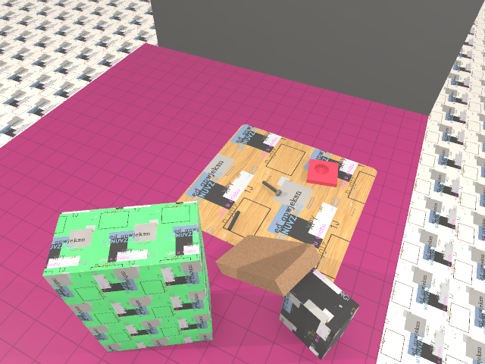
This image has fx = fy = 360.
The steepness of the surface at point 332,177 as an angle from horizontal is 0 deg.
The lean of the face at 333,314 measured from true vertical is 90 deg.
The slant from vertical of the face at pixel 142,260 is 90 deg.
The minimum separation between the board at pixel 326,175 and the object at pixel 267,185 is 0.067 meters.
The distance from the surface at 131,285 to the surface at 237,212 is 0.350 meters.
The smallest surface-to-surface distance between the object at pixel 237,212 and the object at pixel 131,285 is 0.131 meters.
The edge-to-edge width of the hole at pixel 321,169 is 0.033 meters.
